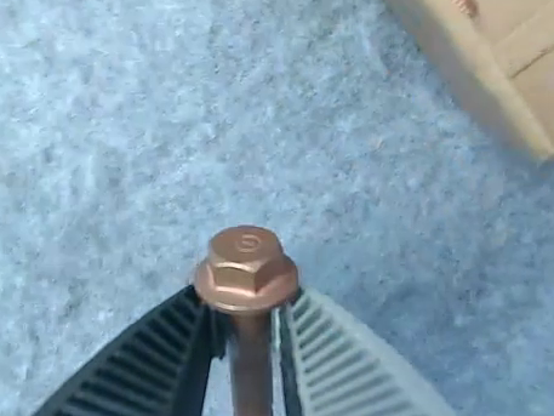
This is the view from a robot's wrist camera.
Seen from the camera, the copper bolt seen at x=247, y=269 lies at a depth of 4 inches.
Seen from the camera, the spot at x=79, y=130 lies at a depth of 7 inches.
Seen from the camera, the cardboard box seen at x=487, y=57 lies at a depth of 4 inches.
